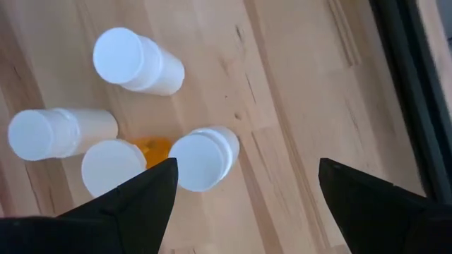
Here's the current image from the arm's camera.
With the camera's rightward direction counted as positive, is the sideways correction the gripper needs to line up with the white cap near <114, 163> negative or positive?
Answer:
negative
Should someone who says the white cap near <114, 163> appears right of the gripper in the wrist camera view be corrected?
Answer:
yes
